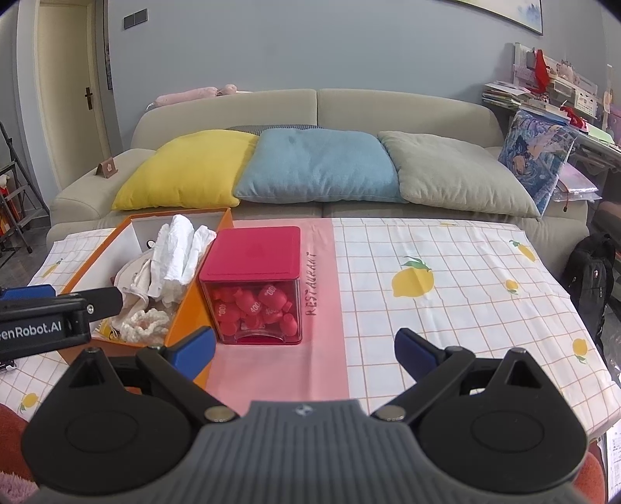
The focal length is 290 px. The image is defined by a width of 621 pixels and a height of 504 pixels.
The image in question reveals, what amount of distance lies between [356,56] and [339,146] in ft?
2.833

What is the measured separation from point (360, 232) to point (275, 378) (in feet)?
1.236

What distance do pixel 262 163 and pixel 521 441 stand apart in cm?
77.6

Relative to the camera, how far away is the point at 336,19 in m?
1.095

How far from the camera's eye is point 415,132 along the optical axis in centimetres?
122.2

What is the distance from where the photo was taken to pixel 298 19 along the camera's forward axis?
1104 millimetres

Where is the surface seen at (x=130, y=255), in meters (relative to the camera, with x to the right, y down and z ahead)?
(-0.339, -0.012, 0.490)

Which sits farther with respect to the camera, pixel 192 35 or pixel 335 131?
pixel 192 35

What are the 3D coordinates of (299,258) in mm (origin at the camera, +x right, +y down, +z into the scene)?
(-8, -3, 355)

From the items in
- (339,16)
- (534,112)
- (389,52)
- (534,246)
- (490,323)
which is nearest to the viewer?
(490,323)

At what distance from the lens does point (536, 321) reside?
0.382 meters

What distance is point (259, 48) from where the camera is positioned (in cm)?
120.1

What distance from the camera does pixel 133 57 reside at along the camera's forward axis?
3.825ft

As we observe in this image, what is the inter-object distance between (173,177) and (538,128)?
1.200m

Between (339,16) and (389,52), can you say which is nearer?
(339,16)

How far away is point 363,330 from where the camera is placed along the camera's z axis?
40.8cm

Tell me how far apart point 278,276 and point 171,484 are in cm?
29.6

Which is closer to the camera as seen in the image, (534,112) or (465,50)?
(534,112)

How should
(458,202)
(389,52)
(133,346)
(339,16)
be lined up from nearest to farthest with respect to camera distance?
1. (133,346)
2. (458,202)
3. (339,16)
4. (389,52)

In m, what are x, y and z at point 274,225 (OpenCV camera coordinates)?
(-0.072, -0.083, 0.664)

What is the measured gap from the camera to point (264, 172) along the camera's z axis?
707 mm

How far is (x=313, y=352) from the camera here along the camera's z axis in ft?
1.243

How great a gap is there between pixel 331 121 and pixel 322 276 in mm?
994
